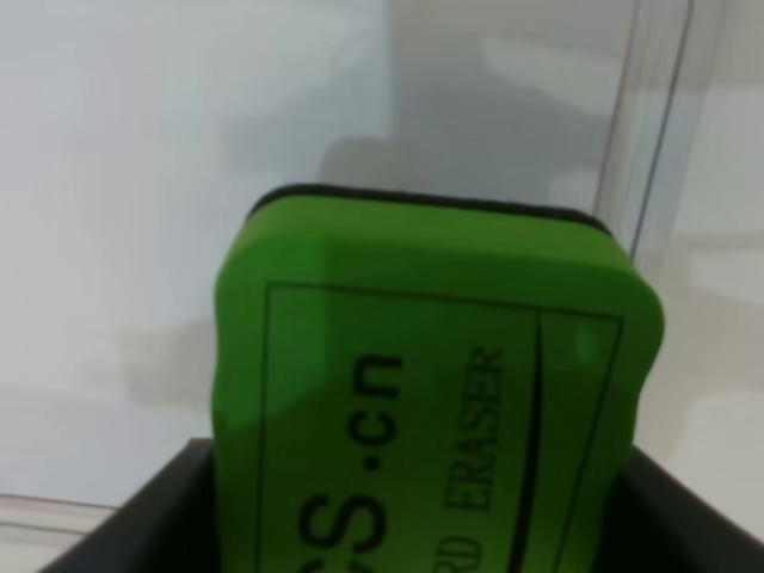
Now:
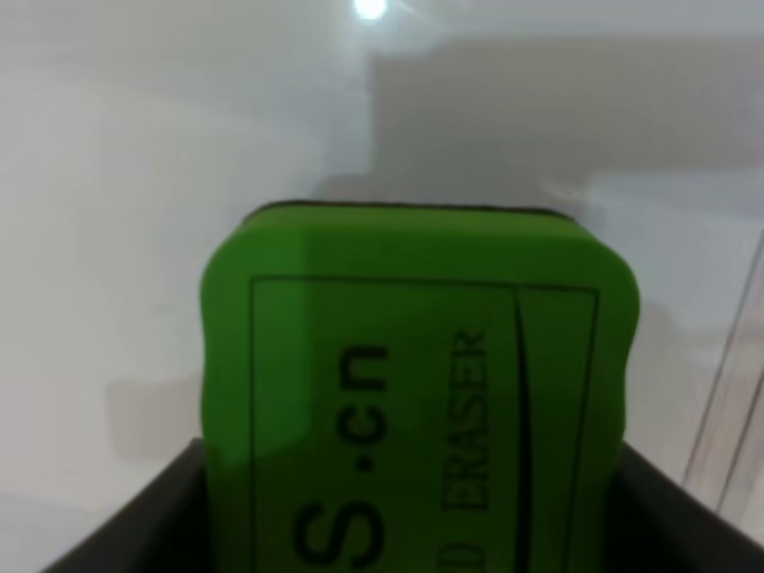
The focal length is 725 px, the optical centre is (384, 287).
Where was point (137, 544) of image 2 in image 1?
on the gripper
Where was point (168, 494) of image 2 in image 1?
on the gripper
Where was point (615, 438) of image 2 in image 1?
on the gripper
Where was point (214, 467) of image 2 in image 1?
on the gripper
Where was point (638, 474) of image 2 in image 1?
on the gripper
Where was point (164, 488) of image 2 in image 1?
on the gripper
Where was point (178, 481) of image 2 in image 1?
on the gripper
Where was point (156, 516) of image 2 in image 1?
on the gripper
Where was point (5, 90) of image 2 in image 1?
out of view
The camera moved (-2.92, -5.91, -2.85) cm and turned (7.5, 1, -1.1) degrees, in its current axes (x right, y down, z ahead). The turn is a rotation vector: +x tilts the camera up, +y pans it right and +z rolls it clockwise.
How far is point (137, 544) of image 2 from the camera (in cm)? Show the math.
In image 1: it moves with the camera, so can't triangulate
Depth by eye ≈ 8.5 cm
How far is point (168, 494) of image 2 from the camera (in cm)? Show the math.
In image 1: it moves with the camera, so can't triangulate
Depth by eye ≈ 9.6 cm
